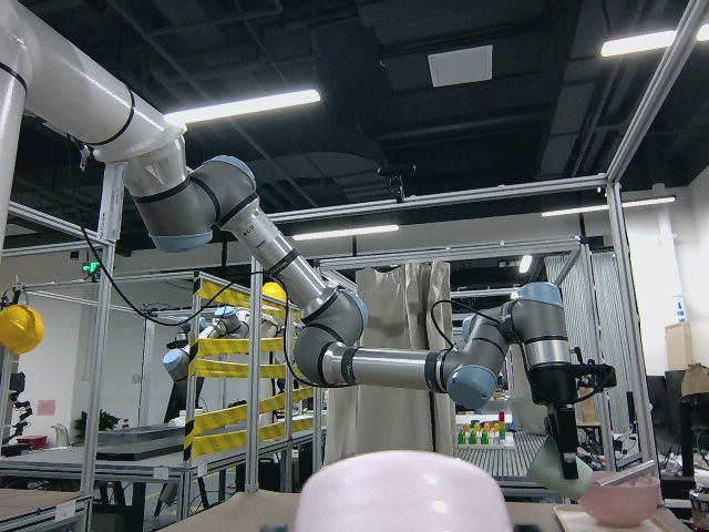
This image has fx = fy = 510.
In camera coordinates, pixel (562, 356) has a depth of 0.9 m.
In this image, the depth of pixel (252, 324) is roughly 1.8 m.
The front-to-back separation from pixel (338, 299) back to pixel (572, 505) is 0.2 m.
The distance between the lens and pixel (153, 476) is 2.4 m.
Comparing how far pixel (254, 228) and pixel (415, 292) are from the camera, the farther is pixel (415, 292).
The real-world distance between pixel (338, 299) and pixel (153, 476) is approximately 1.8 m.
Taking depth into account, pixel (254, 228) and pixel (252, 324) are 0.7 m apart.
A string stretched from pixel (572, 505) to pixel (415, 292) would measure 1.1 m.
